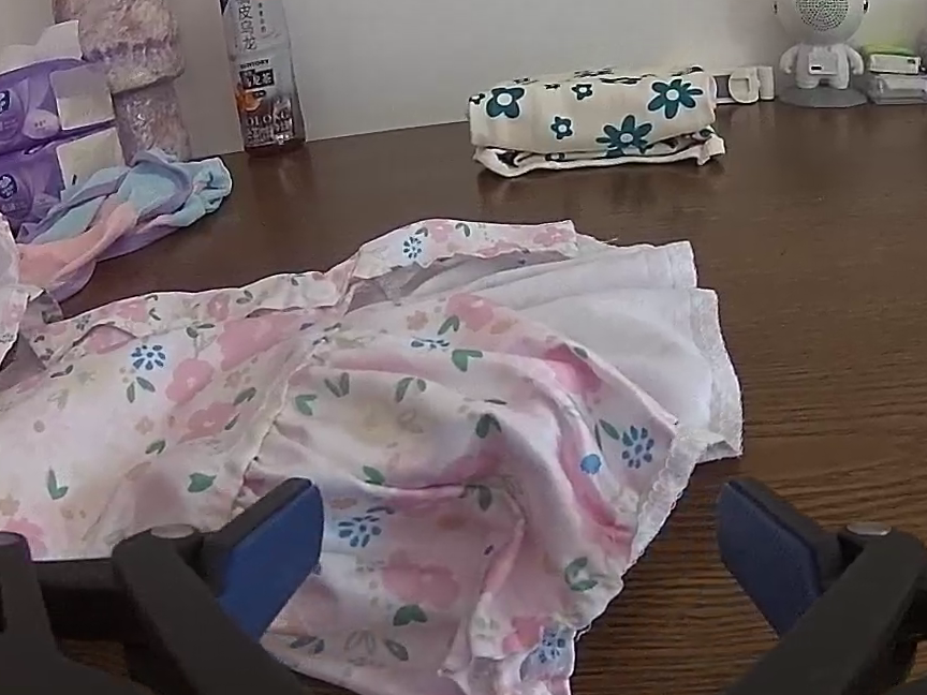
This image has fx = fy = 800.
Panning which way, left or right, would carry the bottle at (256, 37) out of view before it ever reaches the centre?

right

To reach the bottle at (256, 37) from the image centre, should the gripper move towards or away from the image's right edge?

away from

